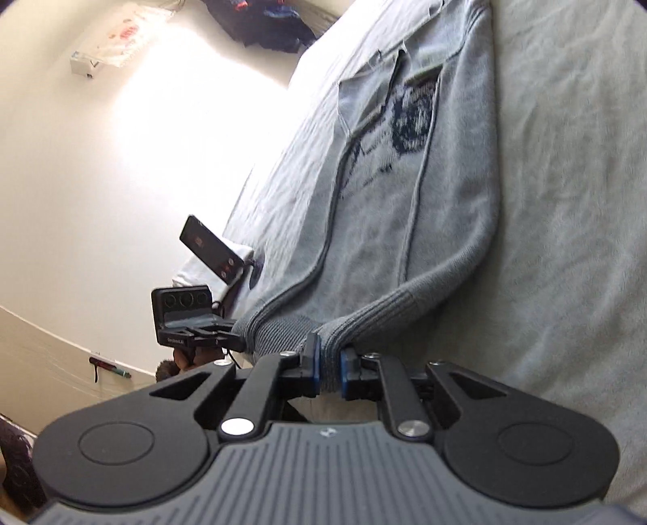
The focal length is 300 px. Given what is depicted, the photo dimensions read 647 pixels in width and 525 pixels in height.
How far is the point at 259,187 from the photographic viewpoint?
3.312 feet

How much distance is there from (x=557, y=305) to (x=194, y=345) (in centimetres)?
34.9

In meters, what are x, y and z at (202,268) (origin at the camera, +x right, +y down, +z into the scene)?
(-0.302, 0.000, 0.691)

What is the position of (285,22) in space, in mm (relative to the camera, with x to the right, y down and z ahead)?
(-330, -1998, 1823)

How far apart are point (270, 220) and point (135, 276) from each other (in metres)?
1.314

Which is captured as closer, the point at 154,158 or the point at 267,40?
the point at 154,158

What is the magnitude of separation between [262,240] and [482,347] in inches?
23.73

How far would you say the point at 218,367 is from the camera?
8.6 cm

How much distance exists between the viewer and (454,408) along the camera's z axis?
62mm

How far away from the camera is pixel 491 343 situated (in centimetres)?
15.3

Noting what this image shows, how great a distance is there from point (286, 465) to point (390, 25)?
73.6 centimetres

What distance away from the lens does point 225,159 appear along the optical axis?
1.920m

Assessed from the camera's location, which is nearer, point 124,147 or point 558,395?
point 558,395

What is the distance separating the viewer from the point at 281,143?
0.960 meters

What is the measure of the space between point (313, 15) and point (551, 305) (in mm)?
2931

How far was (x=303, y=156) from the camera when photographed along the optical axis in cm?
66.0

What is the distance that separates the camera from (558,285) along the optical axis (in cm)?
12.7

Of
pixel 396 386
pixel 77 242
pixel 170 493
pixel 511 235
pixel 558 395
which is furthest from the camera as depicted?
pixel 77 242

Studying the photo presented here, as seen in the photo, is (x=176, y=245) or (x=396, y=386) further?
(x=176, y=245)

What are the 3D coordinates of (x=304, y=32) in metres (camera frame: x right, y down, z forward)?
(-0.180, -1.966, 1.933)

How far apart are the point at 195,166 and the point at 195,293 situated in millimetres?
1721

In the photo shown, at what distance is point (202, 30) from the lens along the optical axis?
185.3 cm

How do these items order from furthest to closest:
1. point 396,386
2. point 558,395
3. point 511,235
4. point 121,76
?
point 121,76 > point 511,235 > point 558,395 > point 396,386
